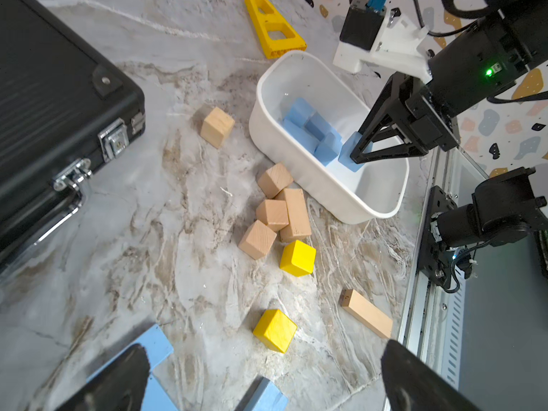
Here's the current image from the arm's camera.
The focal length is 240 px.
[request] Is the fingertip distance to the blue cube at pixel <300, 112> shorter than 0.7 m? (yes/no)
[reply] Yes.
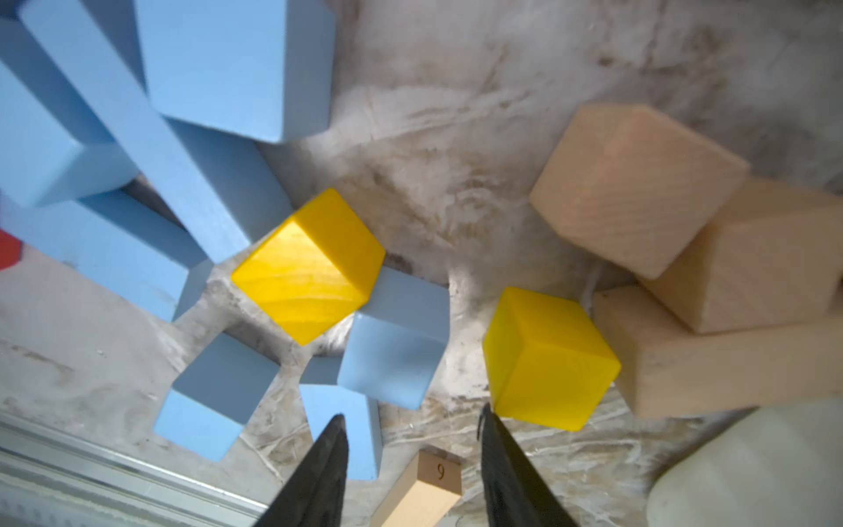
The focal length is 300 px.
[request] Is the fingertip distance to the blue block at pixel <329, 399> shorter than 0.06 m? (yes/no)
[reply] Yes.
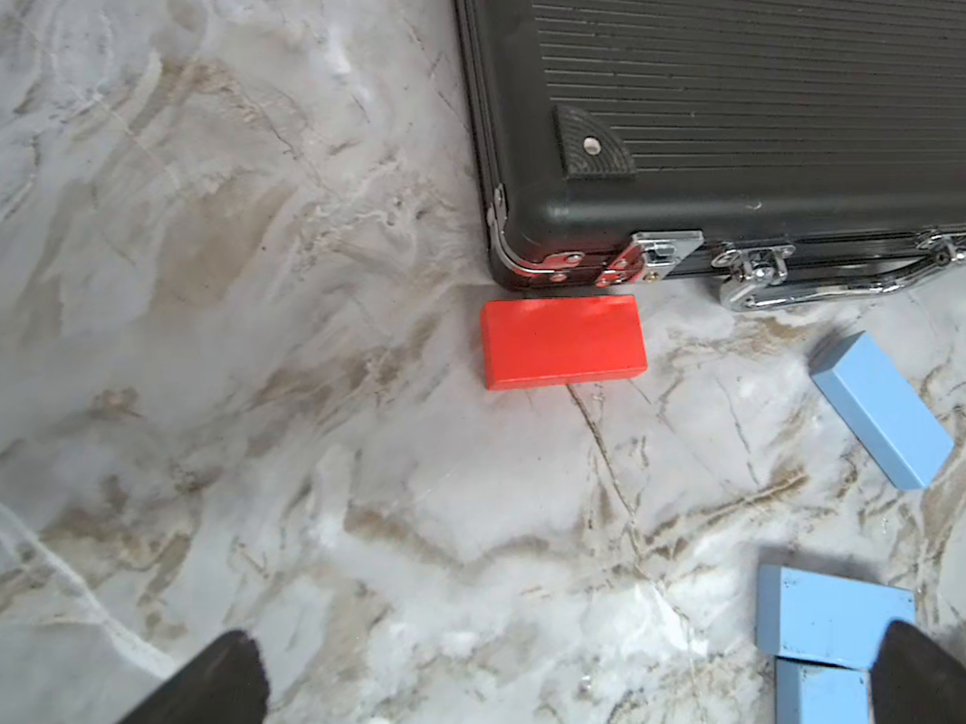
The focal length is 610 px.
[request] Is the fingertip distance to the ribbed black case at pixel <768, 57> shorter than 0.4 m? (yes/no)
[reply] Yes.
